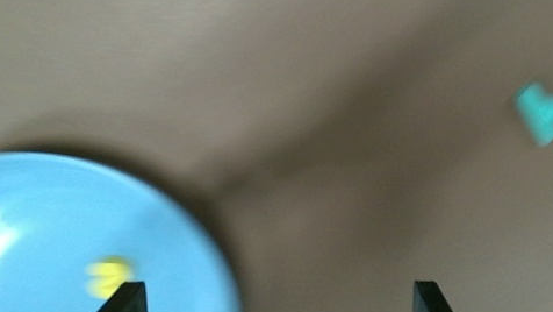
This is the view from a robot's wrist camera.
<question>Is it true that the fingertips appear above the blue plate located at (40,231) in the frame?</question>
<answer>no</answer>
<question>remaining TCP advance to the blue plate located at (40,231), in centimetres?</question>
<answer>about 8.6 centimetres</answer>
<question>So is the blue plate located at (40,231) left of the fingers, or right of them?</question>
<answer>left</answer>
